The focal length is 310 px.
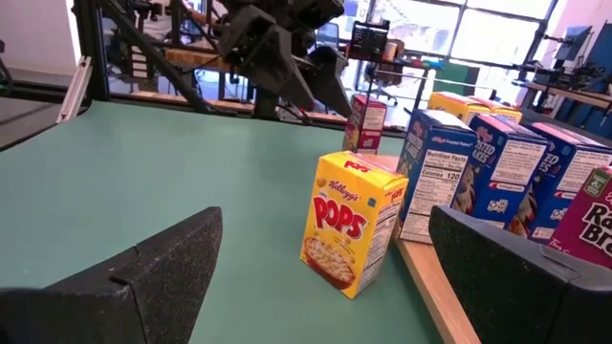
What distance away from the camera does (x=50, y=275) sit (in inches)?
10.63

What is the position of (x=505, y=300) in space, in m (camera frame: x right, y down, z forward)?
(0.047, 0.030, 0.074)

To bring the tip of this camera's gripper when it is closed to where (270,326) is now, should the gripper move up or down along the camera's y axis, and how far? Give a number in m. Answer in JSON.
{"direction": "down", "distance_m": 0.113}

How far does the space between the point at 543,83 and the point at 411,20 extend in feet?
5.181

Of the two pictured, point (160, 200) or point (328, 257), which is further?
point (160, 200)

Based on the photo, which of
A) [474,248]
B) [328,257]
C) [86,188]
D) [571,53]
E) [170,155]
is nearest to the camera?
[474,248]

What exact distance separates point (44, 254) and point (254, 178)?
26.8 centimetres

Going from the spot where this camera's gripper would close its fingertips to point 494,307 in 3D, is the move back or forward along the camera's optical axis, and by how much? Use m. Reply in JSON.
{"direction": "back", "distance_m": 0.032}

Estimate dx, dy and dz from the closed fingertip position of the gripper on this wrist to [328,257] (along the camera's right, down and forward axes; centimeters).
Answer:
(1.0, 6.5, 20.1)

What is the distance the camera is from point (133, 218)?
13.95 inches

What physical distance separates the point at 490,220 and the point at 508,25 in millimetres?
4251

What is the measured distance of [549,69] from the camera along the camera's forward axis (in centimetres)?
312.2

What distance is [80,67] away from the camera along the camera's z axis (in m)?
0.572

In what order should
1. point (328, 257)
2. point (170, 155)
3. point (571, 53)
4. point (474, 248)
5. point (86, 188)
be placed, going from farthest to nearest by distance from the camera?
point (571, 53) > point (170, 155) > point (86, 188) > point (328, 257) > point (474, 248)

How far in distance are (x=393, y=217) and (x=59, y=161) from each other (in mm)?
448

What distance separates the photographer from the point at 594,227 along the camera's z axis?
0.702 ft

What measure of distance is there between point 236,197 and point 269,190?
52mm

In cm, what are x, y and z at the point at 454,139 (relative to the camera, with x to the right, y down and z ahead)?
(12.8, -2.9, 27.3)

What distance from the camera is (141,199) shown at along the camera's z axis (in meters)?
0.390

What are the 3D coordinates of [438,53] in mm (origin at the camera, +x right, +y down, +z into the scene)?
(1587, -1456, 3793)

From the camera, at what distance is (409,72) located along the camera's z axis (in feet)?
12.099

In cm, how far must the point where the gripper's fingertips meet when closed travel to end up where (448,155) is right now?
20.8

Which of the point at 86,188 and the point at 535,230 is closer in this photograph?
the point at 535,230

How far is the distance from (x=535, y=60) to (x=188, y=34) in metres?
3.671

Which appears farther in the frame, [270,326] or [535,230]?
[535,230]

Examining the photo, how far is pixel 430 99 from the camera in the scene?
448mm

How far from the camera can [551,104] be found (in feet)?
10.927
